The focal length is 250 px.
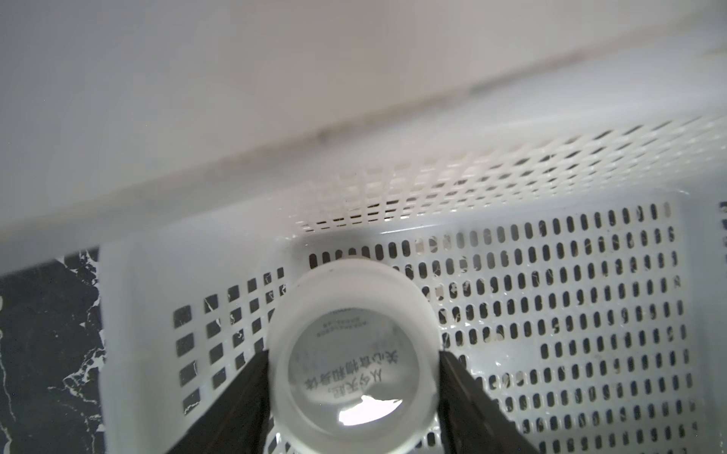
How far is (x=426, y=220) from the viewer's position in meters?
0.172

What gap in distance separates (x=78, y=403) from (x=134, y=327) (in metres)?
0.198

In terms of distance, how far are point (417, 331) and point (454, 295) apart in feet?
0.355

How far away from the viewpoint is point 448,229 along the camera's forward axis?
17.4cm

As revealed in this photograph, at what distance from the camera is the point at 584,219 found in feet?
0.568

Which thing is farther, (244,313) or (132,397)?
(244,313)

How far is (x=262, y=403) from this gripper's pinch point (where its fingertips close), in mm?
34

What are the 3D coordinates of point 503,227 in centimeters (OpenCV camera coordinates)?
(10.0, 0.4, 17.3)

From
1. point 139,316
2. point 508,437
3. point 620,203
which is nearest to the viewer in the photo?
point 508,437

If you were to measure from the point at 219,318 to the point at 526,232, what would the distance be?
190 millimetres

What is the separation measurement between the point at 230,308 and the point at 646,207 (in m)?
0.262

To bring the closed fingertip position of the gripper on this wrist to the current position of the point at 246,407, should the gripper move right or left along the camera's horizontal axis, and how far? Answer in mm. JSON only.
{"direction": "left", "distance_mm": 34}

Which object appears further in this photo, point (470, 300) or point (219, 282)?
point (470, 300)

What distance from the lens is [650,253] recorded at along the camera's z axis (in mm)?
170

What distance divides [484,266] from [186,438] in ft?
0.567

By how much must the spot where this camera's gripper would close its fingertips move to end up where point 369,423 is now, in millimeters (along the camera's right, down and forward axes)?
(5, 14, -9)

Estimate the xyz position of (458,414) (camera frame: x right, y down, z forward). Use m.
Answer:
(0.032, 0.057, 0.079)

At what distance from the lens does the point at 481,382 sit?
8.0 centimetres

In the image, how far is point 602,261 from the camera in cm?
17.2

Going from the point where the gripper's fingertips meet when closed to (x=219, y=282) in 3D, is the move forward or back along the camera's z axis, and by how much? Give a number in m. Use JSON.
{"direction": "forward", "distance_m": 0.021}

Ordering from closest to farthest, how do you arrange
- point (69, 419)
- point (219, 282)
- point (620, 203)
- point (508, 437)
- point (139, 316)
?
1. point (508, 437)
2. point (139, 316)
3. point (219, 282)
4. point (620, 203)
5. point (69, 419)

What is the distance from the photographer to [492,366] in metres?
0.175

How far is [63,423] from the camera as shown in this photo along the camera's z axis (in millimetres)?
192

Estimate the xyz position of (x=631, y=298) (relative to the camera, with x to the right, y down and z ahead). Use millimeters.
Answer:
(187, 49, 172)

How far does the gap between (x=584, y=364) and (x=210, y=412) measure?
225 mm

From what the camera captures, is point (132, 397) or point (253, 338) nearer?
point (132, 397)

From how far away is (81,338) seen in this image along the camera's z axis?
0.629 ft
